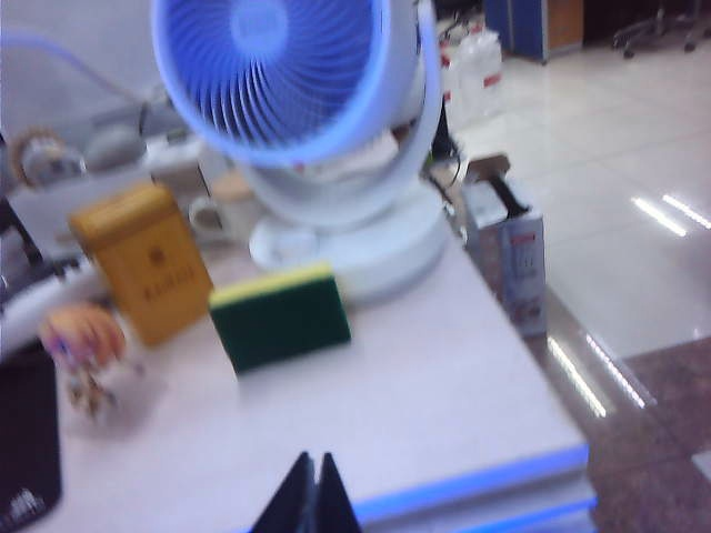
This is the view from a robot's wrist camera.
| fingers to the white fan forward along the gripper's pointing direction | 0.344 m |
| lateral move to align with the white fan | left 0.056 m |
